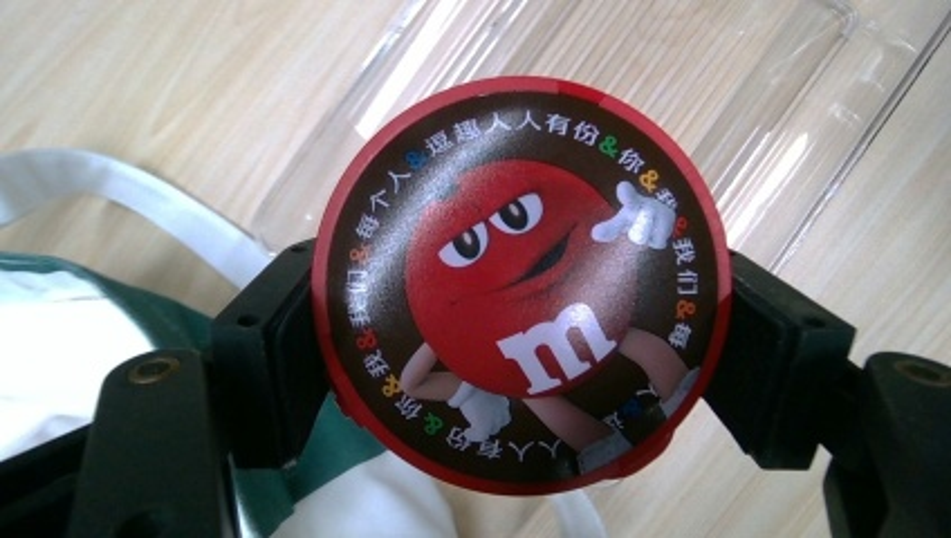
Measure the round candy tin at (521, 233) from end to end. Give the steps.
Actual span ≈ 6.4 cm
Endpoints: (521, 77), (521, 492)
Span in the image = 492 − 77 = 415 px
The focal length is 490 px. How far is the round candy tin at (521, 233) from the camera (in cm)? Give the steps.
Depth = focal length × actual span / span in the image = 490 × 6.4 / 415 = 7.6 cm
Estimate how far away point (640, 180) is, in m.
0.073
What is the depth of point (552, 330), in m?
0.075
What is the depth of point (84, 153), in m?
0.231
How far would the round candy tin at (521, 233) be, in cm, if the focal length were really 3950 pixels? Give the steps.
Depth = focal length × actual span / span in the image = 3950 × 6.4 / 415 = 60.9 cm
